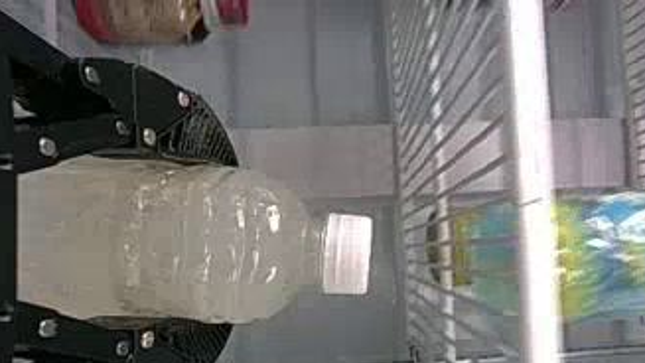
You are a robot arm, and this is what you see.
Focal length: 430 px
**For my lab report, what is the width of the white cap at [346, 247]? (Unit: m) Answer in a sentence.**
Side to side, the width of the white cap at [346, 247] is about 0.017 m.

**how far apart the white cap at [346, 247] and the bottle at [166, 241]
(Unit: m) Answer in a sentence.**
A straight line from the white cap at [346, 247] to the bottle at [166, 241] would be 0.061 m long.

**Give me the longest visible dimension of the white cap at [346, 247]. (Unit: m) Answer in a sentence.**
Along its longest axis, the white cap at [346, 247] measures 0.029 m.

